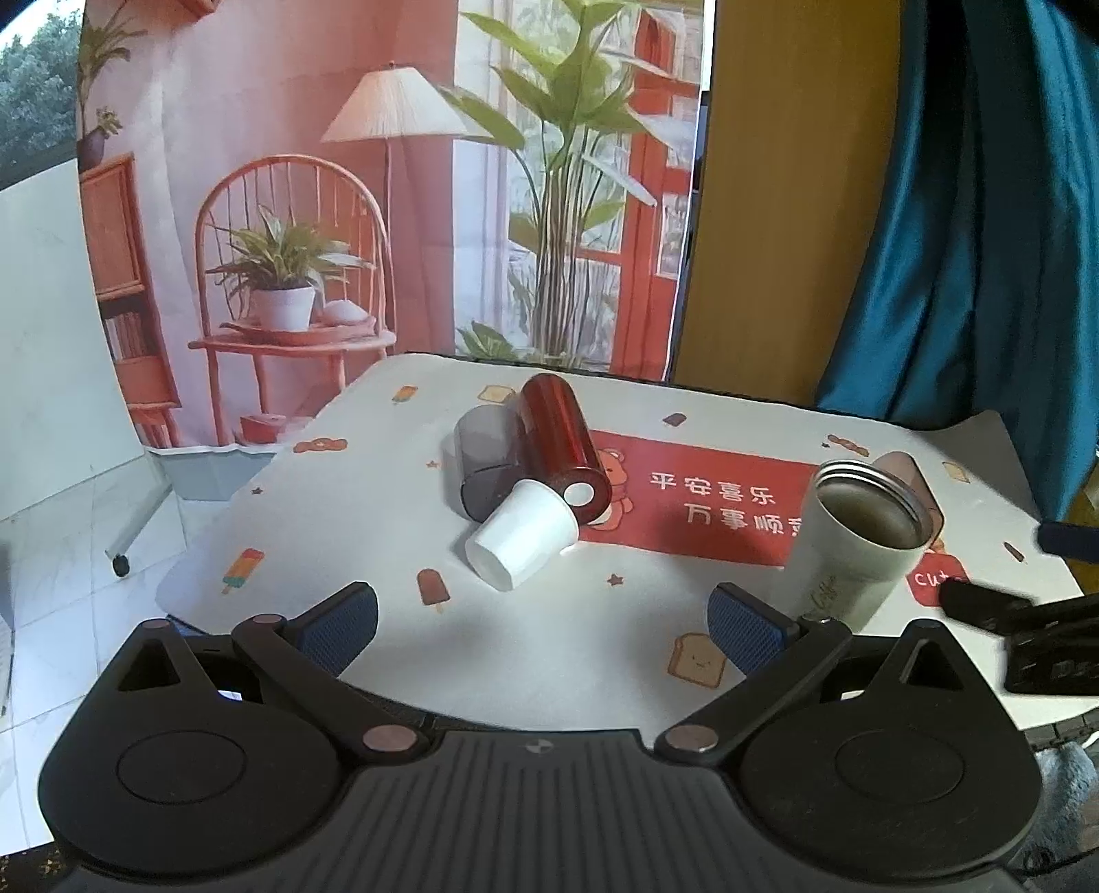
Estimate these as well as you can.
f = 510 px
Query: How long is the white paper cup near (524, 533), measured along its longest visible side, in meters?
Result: Approximately 0.085 m.
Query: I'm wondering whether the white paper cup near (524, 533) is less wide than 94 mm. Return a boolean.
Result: True
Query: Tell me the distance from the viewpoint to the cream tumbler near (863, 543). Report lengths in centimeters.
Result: Approximately 23.9 cm.
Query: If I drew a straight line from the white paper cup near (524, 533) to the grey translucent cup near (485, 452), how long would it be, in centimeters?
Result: Approximately 9.6 cm.
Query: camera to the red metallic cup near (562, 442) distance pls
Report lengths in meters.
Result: Approximately 0.461 m.
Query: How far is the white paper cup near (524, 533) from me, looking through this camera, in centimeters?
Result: Approximately 36.7 cm.
